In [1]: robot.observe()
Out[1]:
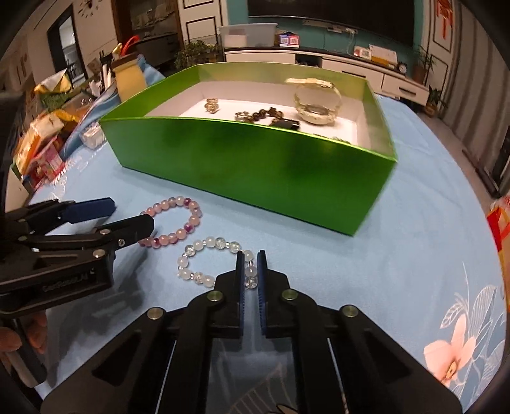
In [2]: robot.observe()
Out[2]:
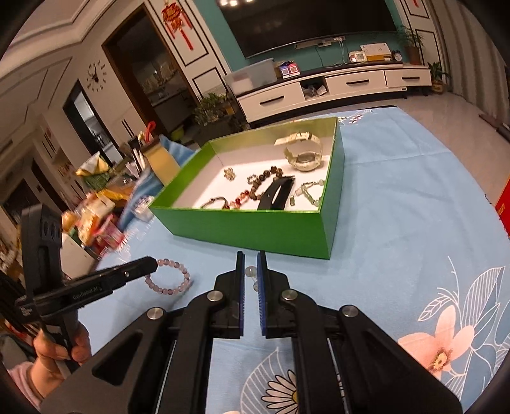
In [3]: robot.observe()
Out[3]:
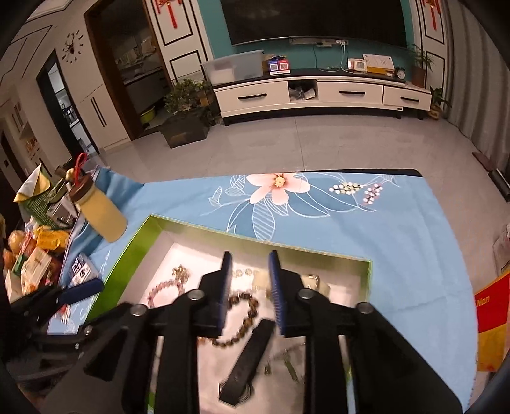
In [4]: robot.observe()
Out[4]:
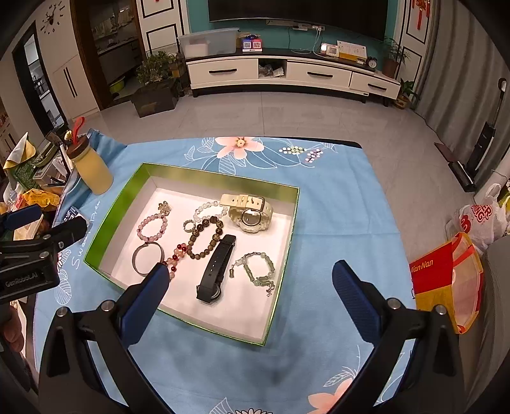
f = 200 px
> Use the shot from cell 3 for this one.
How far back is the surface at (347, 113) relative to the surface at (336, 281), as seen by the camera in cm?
by 124.9 cm
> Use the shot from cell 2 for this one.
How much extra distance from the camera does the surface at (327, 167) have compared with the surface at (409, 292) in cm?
By about 17.3 cm.
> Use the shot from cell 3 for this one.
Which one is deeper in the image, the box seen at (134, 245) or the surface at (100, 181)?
The surface at (100, 181) is more distant.
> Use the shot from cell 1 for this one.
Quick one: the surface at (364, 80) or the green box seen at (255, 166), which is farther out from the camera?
Looks like the surface at (364, 80).
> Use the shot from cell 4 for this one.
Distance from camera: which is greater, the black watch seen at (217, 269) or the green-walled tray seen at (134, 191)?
That's the green-walled tray.
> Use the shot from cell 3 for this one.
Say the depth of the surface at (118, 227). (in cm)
About 33.2 cm from the camera.
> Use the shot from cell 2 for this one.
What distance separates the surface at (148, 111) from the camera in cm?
Depth: 226.9 cm.
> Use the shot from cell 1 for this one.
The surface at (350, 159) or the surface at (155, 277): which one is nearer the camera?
The surface at (350, 159) is in front.
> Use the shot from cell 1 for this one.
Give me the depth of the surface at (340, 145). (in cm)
The surface at (340, 145) sits about 8.6 cm away.
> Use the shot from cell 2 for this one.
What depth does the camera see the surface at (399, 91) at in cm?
I'd estimate 124.1 cm.
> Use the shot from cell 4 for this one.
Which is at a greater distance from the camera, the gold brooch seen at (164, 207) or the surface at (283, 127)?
The farther one is the surface at (283, 127).
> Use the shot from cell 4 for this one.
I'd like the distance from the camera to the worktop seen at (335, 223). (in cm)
The depth is 31.2 cm.
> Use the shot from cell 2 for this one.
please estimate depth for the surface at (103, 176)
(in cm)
Estimated at 59.6 cm.
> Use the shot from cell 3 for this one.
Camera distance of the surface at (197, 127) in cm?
The depth is 148.9 cm.
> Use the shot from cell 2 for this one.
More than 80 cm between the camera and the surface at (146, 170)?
No
